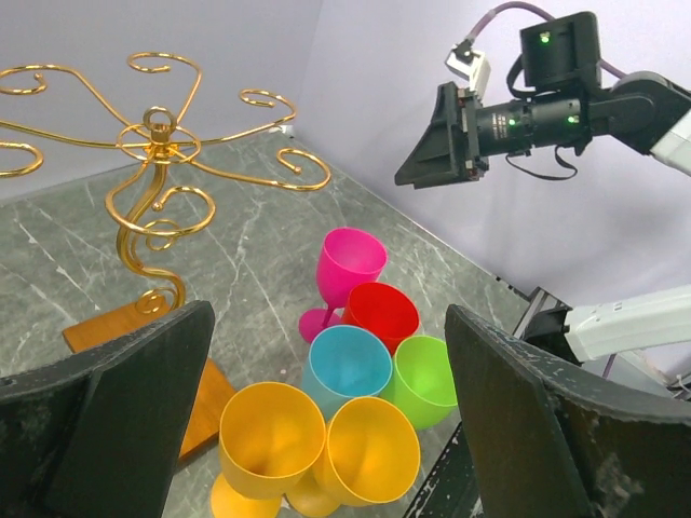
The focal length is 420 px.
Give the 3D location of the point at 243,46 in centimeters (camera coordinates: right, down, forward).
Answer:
(-19.8, -42.1, 82.1)

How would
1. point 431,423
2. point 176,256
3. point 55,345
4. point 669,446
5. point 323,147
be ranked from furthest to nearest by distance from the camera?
1. point 323,147
2. point 176,256
3. point 55,345
4. point 431,423
5. point 669,446

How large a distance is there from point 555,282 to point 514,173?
238 millimetres

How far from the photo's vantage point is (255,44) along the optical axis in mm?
842

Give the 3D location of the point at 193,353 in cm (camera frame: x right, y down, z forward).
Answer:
(-4.7, 2.9, 13.1)

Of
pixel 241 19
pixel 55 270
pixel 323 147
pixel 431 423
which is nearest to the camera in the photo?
pixel 431 423

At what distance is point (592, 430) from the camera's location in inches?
2.59

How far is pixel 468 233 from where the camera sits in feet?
3.026

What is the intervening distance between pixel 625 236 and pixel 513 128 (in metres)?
0.433

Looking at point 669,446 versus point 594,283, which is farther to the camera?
point 594,283

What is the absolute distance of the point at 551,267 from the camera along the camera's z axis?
0.844 meters

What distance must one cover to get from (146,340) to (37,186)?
0.743 metres

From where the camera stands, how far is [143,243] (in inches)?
25.73

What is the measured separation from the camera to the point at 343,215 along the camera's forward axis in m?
0.869

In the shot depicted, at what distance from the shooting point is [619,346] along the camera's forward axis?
0.513 metres

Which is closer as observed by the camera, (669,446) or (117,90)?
(669,446)

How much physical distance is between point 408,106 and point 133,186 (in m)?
0.561

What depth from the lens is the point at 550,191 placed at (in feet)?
2.578

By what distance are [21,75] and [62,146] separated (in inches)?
4.93

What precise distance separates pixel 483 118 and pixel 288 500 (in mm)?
468

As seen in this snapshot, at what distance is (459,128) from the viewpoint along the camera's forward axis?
467 millimetres

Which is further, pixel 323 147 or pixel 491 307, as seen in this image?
pixel 323 147

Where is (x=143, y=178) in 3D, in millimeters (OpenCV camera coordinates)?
(-366, -151, 763)
